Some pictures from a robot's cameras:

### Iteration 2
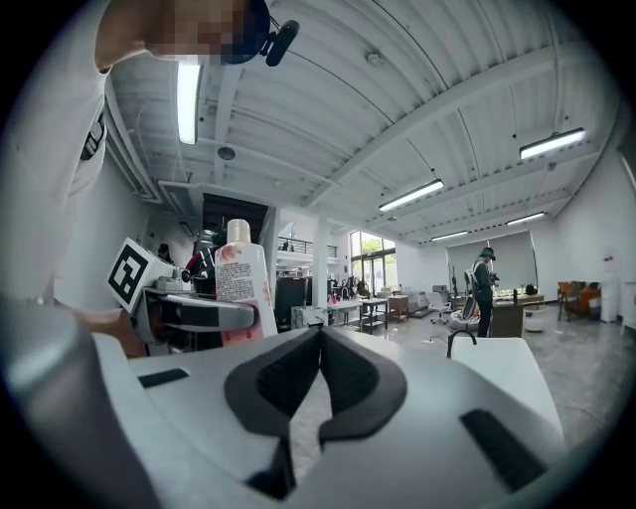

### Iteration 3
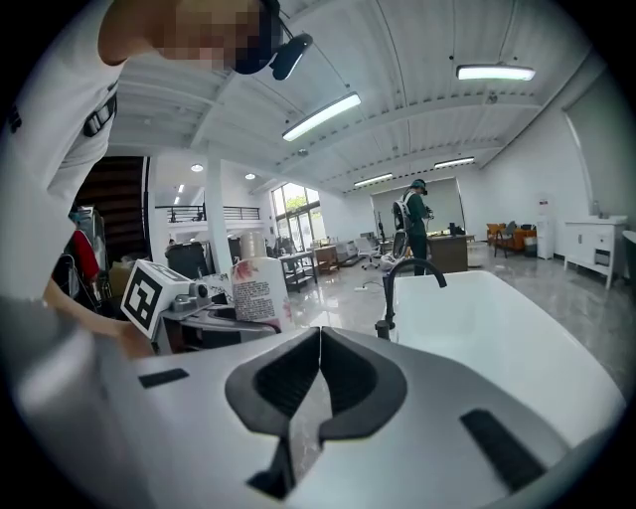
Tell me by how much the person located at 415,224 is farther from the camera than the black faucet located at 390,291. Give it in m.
1.42 m more distance.

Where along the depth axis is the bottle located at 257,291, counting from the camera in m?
I'd estimate 0.15 m.

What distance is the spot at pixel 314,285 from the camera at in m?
Close to 3.58 m.

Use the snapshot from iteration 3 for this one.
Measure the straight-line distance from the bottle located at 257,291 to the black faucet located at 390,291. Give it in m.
Estimated: 0.52 m.

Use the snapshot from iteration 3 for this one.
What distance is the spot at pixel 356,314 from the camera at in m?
Roughly 1.91 m.

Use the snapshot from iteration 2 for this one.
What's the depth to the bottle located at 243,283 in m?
The depth is 0.17 m.

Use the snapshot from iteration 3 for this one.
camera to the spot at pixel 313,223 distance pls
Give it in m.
5.26 m.

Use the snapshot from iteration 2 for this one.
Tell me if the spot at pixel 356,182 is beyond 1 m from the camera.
Yes

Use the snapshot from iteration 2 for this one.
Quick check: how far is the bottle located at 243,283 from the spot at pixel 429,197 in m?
Around 3.85 m.

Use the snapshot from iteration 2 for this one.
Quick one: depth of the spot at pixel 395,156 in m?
Roughly 1.90 m from the viewpoint.

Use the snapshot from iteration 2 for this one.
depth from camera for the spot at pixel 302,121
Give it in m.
1.45 m, roughly.

